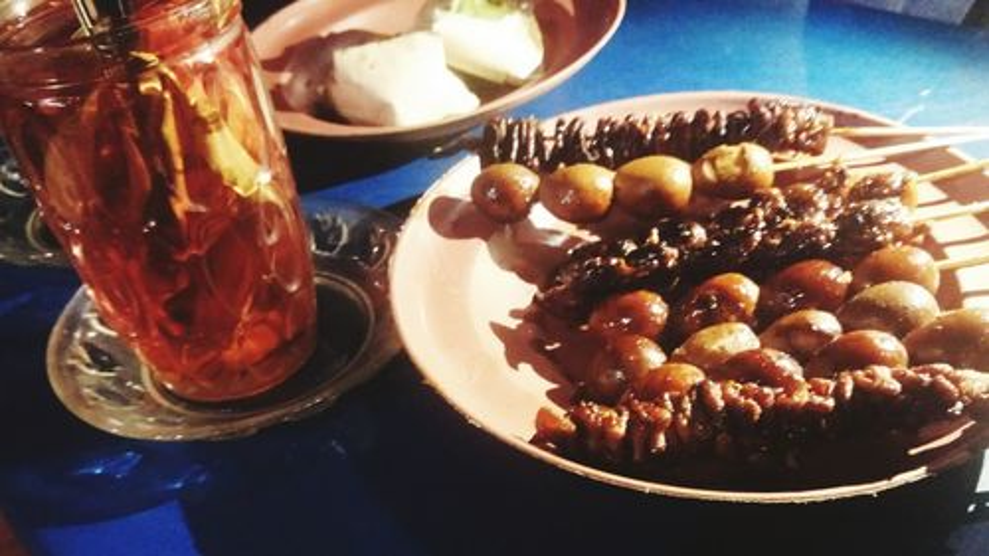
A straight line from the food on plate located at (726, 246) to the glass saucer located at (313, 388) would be 14 centimeters long.
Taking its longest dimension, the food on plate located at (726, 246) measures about 12 centimeters.
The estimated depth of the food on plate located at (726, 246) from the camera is 45 centimeters.
